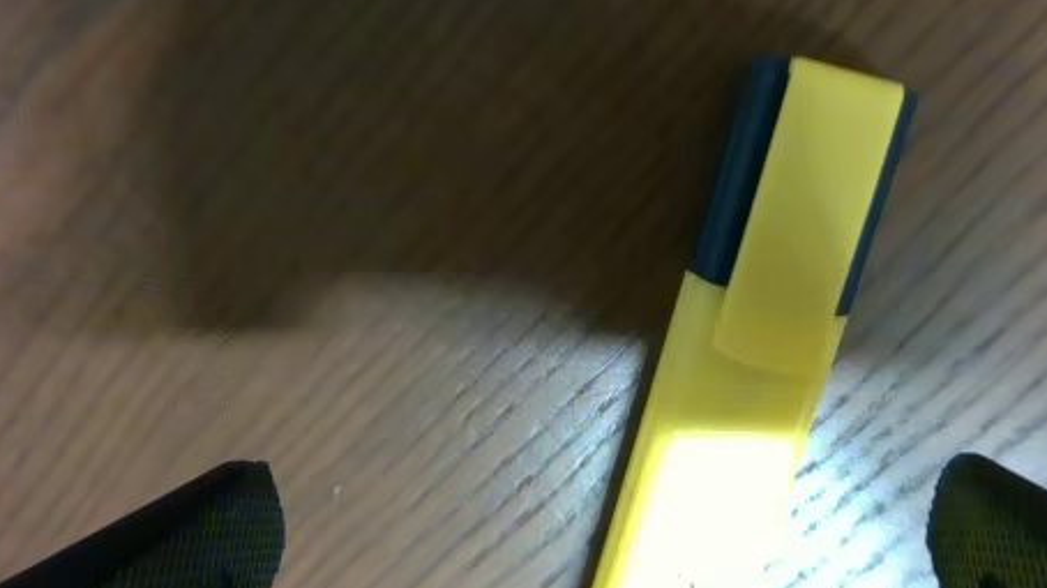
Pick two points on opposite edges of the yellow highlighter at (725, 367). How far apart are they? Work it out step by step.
True span ≈ 2.4 cm
Endpoints: (663, 349), (822, 396)
Apparent span = √((822 − 663)² + (396 − 349)²) = 166 px
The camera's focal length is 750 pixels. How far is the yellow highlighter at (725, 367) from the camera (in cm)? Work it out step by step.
Depth = focal length × true span / apparent span = 750 × 2.4 / 166 = 10.8 cm
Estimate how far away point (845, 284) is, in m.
0.104
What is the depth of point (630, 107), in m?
0.115
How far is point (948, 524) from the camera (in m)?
0.090
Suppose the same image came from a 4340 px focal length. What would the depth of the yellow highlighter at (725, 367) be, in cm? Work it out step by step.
Depth = focal length × true span / apparent span = 4340 × 2.4 / 166 = 62.7 cm
